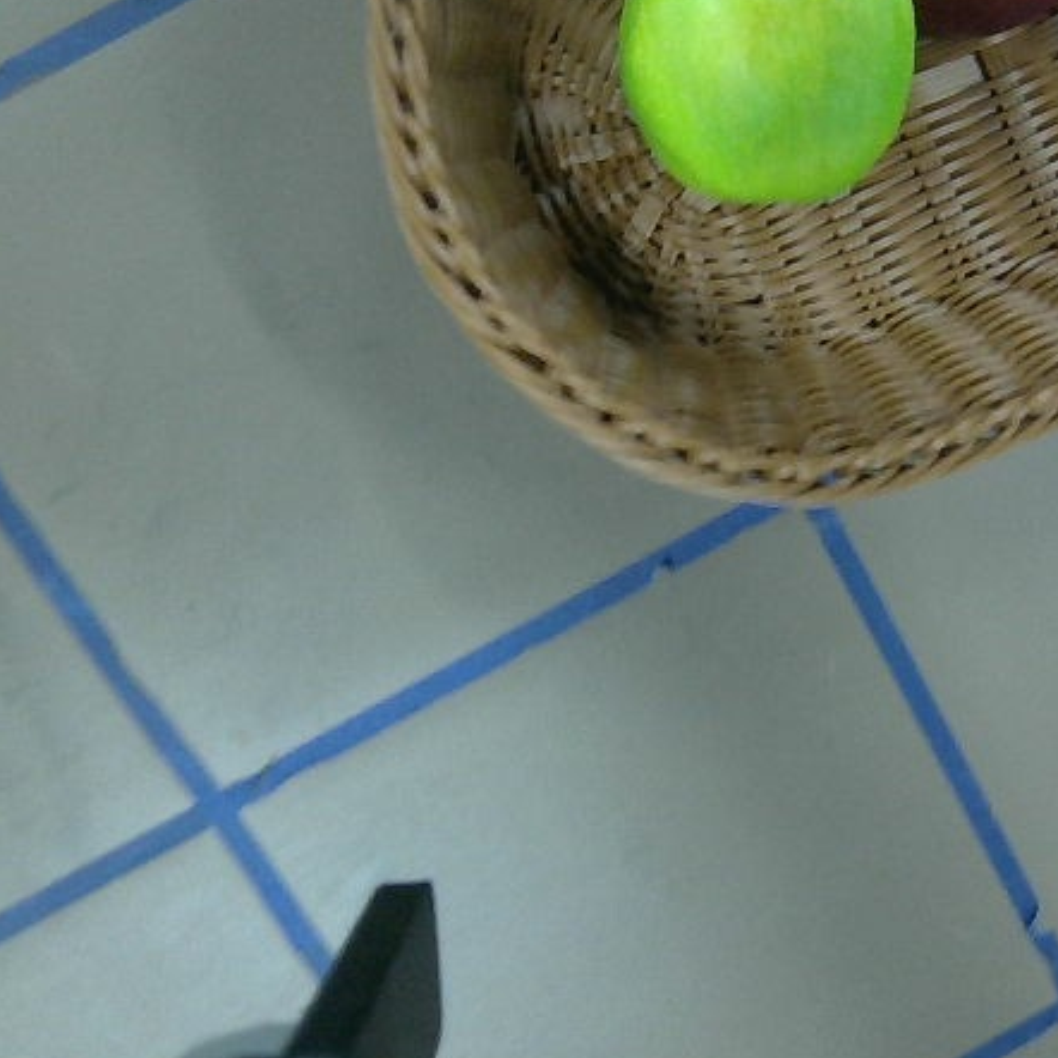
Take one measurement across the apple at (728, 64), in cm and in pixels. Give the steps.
True span ~ 7.0 cm
Edge pixels: (621, 64), (913, 64)
Apparent span = 913 - 621 = 292 px
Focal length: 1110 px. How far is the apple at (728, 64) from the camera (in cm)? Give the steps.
Distance = focal length * true span / apparent span = 1110 * 7.0 / 292 = 26.6 cm
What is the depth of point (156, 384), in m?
0.366
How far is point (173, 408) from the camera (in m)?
0.368
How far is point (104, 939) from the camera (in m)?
0.393
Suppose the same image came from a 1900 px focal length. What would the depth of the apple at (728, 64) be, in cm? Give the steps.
Distance = focal length * true span / apparent span = 1900 * 7.0 / 292 = 45.5 cm
